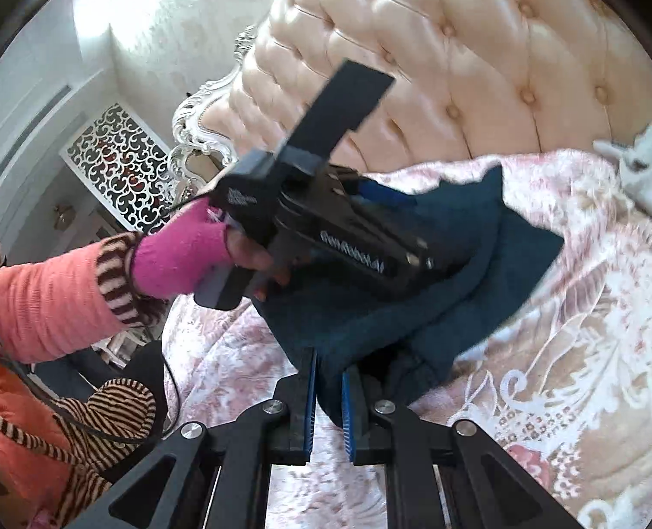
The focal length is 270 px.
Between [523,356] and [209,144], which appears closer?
[523,356]

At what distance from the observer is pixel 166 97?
4.699 ft

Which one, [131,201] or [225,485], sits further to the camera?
[131,201]

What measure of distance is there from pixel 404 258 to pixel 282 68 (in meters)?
0.65

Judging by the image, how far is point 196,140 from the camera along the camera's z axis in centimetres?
99.1

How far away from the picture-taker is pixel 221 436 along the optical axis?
0.06m

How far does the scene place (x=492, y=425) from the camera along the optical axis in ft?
0.29

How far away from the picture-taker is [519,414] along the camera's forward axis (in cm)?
8.4

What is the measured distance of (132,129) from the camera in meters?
2.07

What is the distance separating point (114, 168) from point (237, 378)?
10.070ft

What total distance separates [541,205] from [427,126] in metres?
0.30

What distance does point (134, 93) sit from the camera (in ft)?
5.57

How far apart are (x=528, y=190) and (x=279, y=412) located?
27.9cm

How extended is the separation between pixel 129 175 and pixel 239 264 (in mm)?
3030

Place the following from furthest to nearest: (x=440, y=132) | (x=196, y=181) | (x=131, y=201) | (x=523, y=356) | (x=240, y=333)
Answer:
(x=131, y=201), (x=196, y=181), (x=440, y=132), (x=240, y=333), (x=523, y=356)

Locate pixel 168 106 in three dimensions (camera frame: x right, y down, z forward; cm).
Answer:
(-120.5, -125.8, 153.2)

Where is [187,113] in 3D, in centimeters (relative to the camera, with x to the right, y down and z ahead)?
(-61.3, -69.6, 93.9)

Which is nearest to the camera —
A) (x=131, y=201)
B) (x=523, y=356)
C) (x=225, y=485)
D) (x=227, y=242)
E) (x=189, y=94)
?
(x=225, y=485)

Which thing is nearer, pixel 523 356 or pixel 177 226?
pixel 523 356

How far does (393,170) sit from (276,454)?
1.863 ft

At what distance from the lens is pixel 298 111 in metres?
0.60

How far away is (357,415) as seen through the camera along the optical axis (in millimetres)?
73

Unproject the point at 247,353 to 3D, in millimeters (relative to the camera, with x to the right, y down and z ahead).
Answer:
(-82, 92, 258)
